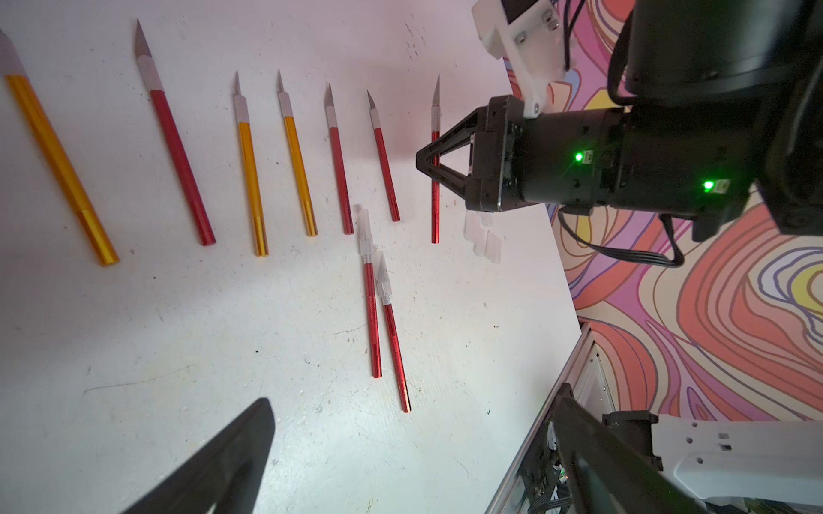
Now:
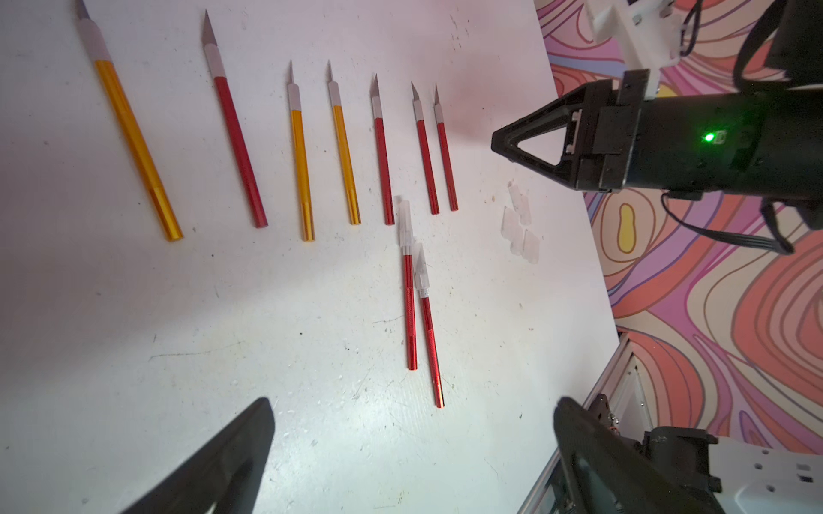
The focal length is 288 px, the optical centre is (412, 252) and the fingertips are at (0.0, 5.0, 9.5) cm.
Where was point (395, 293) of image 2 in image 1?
[357, 302]
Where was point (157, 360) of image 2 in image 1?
[92, 393]
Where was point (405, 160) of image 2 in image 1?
[363, 168]
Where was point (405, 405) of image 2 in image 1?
[371, 414]
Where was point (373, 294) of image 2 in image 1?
[334, 304]
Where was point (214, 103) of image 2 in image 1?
[151, 117]
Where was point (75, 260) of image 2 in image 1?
out of view
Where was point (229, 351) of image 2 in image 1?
[176, 377]
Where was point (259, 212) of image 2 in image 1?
[205, 229]
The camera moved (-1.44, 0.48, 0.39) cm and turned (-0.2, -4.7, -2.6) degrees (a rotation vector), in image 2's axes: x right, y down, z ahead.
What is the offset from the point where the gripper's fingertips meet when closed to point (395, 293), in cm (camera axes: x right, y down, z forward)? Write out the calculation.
Match in image 1: (357, 302)
Lens distortion: small
Corrected for the turn = (357, 302) rotated by (0.2, 4.7, 2.6) degrees = (379, 298)
Disparity in x = 379 − 395 = -16 px
Pixels from centre = 379 − 412 = -33 px
Depth = (focal length × move right − pixels from centre × move ahead) / disparity = (288 × (-1.44) − (-33) × 0.39) / (-16) = (-414.72 − (-12.87)) / (-16) = -401.85 / (-16) = 25.1 cm
Right of the camera ≈ -1.5 cm
Down from the camera ≈ 3.3 cm
Offset = (right, down, depth) − fingertips = (-1.5, 3.3, 25.1) − (0.0, 5.0, 9.5) = (-1.5, -1.7, 15.6) cm
Would closing now pinch that exact spot? no
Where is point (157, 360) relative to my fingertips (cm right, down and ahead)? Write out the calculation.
Match in image 1: (92, 393)
Lens distortion: small
Corrected for the turn = (92, 393) rotated by (0.2, 4.7, 2.6) degrees = (136, 367)
Disparity in x = 136 − 157 = -21 px
Pixels from centre = 136 − 412 = -276 px
Depth = (focal length × move right − pixels from centre × move ahead) / disparity = (288 × (-1.44) − (-276) × 0.39) / (-21) = (-414.72 − (-107.64)) / (-21) = -307.08 / (-21) = 14.6 cm
Right of the camera ≈ -13.0 cm
Down from the camera ≈ 5.1 cm
Offset = (right, down, depth) − fingertips = (-13.0, 5.1, 14.6) − (0.0, 5.0, 9.5) = (-13.0, 0.1, 5.1) cm
Would closing now pinch that exact spot? no
